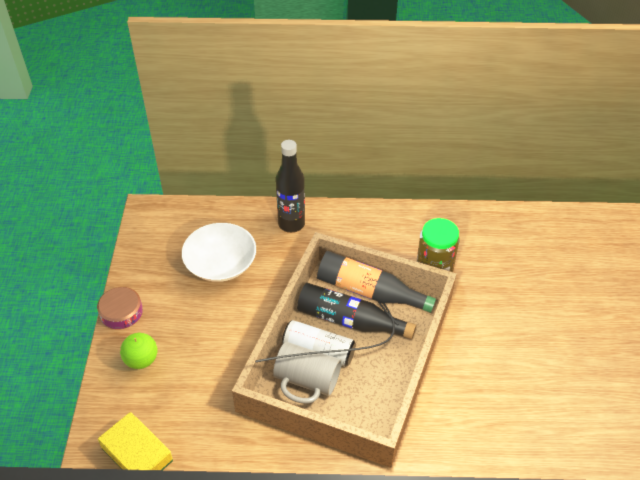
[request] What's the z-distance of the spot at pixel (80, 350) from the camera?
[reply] 2.62 meters
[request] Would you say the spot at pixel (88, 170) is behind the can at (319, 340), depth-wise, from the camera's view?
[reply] yes
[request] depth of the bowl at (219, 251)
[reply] 1.73 meters
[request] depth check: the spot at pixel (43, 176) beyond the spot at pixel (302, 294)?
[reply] yes
